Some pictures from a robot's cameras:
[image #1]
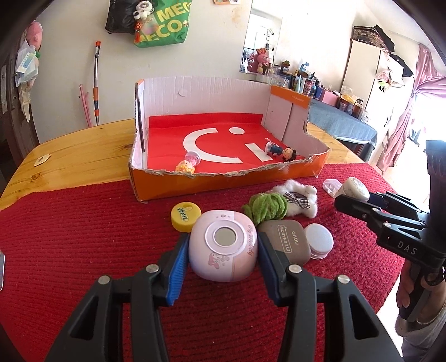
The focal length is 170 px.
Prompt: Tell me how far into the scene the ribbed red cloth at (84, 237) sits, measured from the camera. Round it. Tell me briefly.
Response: I'd say 5 inches.

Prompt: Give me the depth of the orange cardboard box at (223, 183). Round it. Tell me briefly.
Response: It's 7 inches away.

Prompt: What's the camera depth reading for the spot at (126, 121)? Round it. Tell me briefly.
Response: Looks like 14 inches.

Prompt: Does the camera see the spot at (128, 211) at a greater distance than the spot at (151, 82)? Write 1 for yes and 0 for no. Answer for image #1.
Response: 0

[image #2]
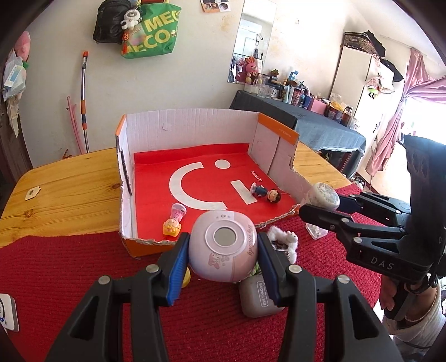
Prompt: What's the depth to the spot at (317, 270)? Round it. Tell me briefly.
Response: Its depth is about 8 inches.

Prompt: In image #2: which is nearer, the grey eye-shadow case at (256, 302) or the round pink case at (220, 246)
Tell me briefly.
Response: It's the round pink case.

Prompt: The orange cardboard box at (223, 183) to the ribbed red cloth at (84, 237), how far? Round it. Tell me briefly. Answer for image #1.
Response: ~6 inches

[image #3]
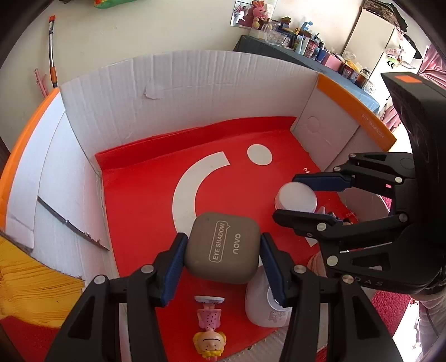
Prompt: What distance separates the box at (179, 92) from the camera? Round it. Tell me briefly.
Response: Its depth is about 5 inches.

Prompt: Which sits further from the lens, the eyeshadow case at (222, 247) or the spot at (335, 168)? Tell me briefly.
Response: The spot at (335, 168), by depth.

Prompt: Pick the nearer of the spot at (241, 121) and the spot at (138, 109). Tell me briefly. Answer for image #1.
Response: The spot at (138, 109).

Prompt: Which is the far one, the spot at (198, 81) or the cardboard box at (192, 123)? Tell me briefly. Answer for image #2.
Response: The farther one is the spot at (198, 81).

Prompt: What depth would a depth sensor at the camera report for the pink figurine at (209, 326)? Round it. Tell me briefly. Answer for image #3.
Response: About 4 inches.

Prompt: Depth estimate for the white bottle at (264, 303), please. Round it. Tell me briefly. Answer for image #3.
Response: About 4 inches.

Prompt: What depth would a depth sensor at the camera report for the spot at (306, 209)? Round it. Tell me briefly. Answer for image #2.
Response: Somewhere near 6 inches.

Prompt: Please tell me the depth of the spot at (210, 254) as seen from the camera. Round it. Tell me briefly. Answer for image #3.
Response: It's roughly 4 inches from the lens.

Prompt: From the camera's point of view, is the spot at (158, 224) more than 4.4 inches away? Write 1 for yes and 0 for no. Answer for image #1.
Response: 1

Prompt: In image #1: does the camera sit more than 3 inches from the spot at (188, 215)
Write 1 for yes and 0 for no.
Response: 1

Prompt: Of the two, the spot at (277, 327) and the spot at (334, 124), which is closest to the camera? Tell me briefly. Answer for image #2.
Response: I'd say the spot at (277, 327).

